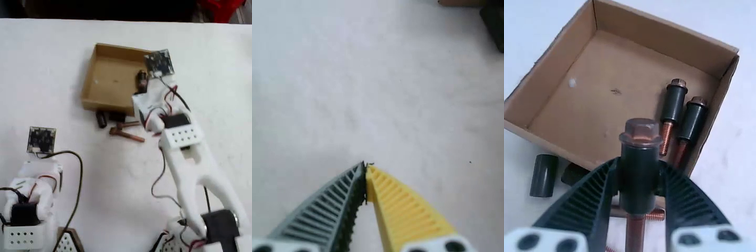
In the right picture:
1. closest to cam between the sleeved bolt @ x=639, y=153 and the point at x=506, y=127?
sleeved bolt @ x=639, y=153
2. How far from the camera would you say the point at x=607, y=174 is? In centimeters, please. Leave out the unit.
11.5
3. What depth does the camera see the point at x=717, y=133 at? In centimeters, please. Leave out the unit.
23.3
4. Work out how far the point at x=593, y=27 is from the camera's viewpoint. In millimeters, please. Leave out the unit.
294
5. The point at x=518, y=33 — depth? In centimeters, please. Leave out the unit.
31.3
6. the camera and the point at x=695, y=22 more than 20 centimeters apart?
Yes
